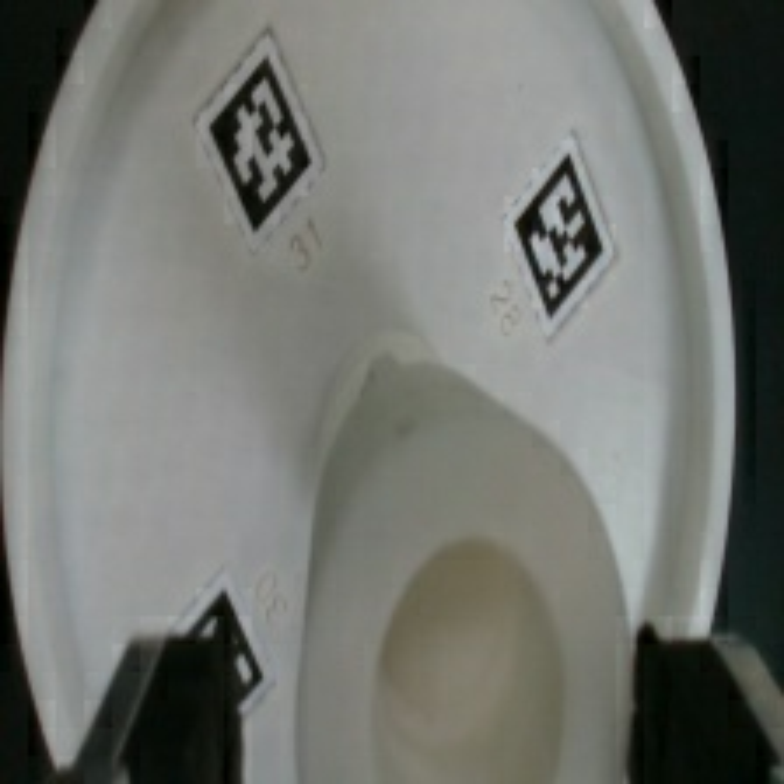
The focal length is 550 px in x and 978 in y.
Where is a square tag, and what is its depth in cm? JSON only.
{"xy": [558, 236], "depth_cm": 17.0}
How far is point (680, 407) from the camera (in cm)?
17.8
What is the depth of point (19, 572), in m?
0.151
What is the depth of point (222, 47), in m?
0.155
